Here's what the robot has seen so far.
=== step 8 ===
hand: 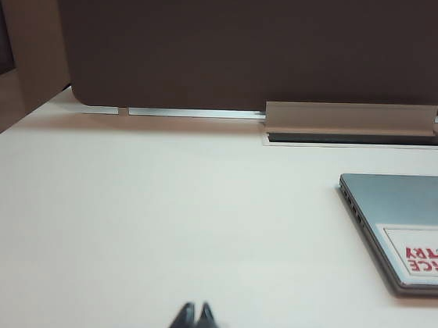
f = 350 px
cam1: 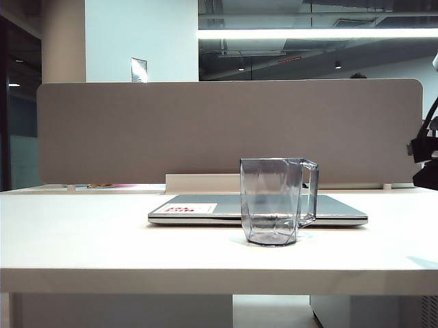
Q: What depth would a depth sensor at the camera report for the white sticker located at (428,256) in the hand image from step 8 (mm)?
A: 366 mm
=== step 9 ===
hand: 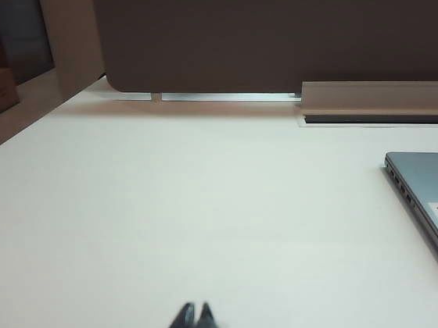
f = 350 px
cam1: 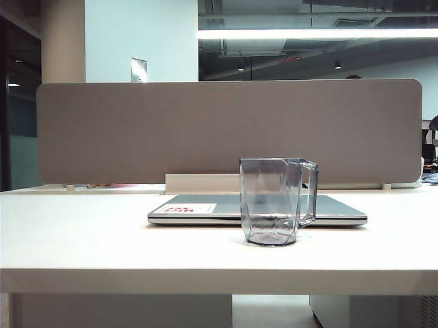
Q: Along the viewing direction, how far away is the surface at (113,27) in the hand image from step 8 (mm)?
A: 705 mm
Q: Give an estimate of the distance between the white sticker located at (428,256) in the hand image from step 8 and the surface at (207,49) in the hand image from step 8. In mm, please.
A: 540 mm
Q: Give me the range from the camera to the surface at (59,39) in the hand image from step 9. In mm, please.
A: 2783 mm
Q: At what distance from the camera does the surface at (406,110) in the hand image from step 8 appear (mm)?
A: 750 mm
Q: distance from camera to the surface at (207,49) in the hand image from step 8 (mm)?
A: 719 mm
